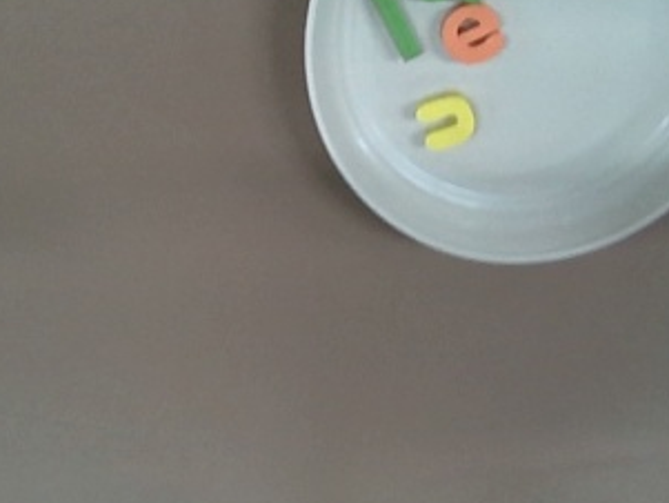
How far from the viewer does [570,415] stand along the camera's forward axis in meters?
0.47

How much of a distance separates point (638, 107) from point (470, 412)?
0.615 feet

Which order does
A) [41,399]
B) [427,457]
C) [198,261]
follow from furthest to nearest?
[427,457] → [41,399] → [198,261]

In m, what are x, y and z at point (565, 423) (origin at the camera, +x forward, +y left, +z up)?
(0.477, -0.130, -0.097)

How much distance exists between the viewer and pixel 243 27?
36.5cm

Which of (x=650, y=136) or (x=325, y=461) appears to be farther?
(x=325, y=461)

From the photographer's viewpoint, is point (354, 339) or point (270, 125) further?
point (354, 339)

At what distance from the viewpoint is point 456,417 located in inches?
18.54

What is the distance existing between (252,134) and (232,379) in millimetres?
136

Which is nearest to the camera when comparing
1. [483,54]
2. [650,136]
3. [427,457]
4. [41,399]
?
[483,54]

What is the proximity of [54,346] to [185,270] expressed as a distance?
80 millimetres

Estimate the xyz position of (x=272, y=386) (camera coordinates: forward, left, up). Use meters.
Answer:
(0.455, 0.032, -0.071)

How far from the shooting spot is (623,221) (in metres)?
0.40

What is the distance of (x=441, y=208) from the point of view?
0.40 m

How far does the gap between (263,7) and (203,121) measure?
2.25 inches

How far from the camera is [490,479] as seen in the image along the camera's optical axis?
1.623 feet

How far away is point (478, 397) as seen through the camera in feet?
1.52

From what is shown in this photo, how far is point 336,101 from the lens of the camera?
1.198ft

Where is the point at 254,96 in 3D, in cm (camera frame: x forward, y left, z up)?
(37.9, 3.4, 6.7)

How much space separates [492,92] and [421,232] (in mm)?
70

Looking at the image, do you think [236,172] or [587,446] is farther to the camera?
[587,446]

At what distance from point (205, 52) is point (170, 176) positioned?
0.199 feet

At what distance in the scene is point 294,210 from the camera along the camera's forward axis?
40.6 cm
